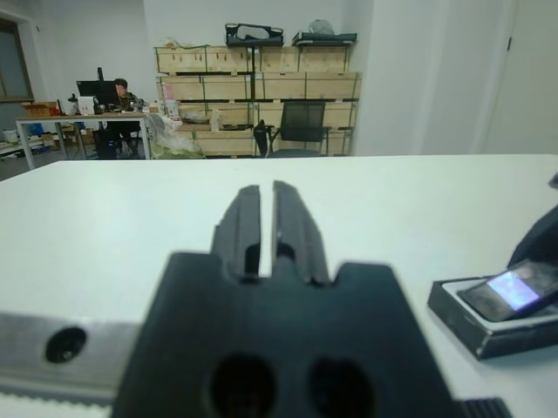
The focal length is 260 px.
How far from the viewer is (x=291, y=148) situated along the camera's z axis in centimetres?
233.9

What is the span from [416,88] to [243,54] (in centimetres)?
150.3

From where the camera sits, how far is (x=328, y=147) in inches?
93.32

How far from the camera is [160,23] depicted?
2.633 m

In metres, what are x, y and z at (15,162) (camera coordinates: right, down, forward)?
(-2.972, -0.574, 3.018)

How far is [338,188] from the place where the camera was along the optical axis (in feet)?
1.454

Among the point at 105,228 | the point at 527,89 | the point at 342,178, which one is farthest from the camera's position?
the point at 527,89

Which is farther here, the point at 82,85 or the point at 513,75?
the point at 82,85

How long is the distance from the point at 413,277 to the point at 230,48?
2659 mm

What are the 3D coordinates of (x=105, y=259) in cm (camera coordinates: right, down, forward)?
(-16.0, 4.9, 25.9)

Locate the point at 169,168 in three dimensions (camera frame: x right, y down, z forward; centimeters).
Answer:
(-22.8, -10.1, 62.1)

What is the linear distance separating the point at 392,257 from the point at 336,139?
232.3 cm

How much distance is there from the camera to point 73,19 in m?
3.286

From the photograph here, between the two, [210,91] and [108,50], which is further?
[108,50]

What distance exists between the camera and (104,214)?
14.48 inches

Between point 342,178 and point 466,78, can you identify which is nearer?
point 342,178

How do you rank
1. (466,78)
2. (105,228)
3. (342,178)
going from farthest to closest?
(466,78) > (342,178) > (105,228)

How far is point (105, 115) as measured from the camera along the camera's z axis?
2533 millimetres

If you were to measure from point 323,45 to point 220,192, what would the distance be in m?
2.563

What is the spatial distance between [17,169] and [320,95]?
130.47 inches

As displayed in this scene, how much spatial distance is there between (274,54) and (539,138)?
2.088 m

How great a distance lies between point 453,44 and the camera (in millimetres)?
1905

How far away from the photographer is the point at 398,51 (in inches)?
78.88
